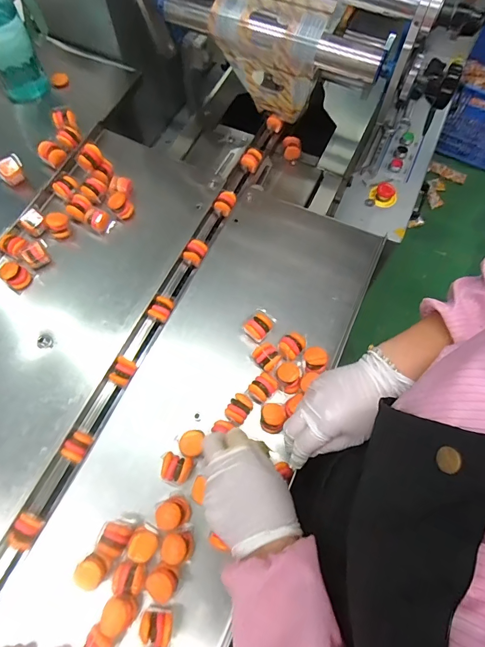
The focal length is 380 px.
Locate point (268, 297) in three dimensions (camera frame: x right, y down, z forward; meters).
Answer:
(0.036, -0.036, 0.541)

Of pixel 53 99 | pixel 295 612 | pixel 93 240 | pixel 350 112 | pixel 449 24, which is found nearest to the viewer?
pixel 295 612

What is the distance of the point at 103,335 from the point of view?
1.745ft

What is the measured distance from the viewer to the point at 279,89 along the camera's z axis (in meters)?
0.578

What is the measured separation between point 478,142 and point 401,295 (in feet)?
2.508

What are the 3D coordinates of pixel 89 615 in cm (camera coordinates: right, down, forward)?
(-23.8, 45.3, 59.7)

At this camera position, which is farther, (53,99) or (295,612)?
(53,99)

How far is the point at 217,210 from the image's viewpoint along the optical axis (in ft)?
1.986

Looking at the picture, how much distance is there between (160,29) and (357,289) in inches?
19.10

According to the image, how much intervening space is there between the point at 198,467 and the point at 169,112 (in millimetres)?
815

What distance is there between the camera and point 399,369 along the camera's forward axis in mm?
377

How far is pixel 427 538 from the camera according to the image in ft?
0.722

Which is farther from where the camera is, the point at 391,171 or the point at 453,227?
the point at 453,227

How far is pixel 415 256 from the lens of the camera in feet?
4.631

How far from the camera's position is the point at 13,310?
20.57 inches

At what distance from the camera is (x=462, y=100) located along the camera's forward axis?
1.453 metres

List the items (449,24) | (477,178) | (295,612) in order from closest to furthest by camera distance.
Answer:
1. (295,612)
2. (449,24)
3. (477,178)

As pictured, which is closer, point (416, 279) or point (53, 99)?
point (53, 99)

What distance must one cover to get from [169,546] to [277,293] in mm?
334

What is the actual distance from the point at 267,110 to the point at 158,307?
0.392 meters

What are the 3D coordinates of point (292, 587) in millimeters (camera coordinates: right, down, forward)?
(38, 198, 289)

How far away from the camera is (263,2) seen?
49.2 cm

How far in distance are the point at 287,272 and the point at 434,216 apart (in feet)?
4.045
